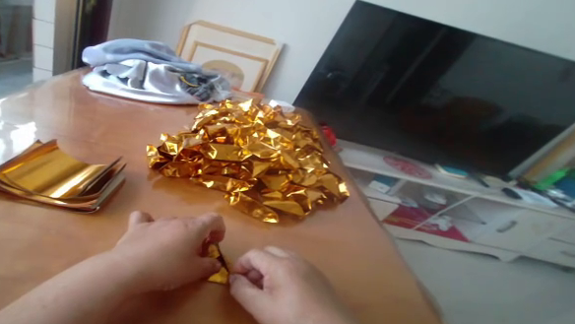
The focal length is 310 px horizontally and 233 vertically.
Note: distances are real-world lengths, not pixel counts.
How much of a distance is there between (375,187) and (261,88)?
35.50 inches

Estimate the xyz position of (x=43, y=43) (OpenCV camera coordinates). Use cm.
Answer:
(-104.9, -69.0, 113.8)

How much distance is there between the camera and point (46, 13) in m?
1.07

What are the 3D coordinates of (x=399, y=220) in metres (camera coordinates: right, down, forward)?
(0.596, 0.432, 1.992)

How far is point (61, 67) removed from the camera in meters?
1.18

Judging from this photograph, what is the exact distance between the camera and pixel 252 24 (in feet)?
4.82

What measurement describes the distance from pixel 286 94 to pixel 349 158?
0.56 m

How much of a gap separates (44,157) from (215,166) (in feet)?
0.83

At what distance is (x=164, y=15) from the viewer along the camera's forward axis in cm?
135.9

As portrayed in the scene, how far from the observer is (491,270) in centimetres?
235.5

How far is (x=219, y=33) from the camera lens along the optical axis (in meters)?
1.44

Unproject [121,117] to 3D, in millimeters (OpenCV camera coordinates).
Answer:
(-660, -236, 1130)

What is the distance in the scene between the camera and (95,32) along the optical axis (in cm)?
112.2

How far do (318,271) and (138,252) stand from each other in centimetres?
17.3

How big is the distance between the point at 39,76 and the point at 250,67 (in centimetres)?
101.3

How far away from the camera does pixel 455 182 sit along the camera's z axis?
1834mm

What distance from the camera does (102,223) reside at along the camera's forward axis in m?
0.35
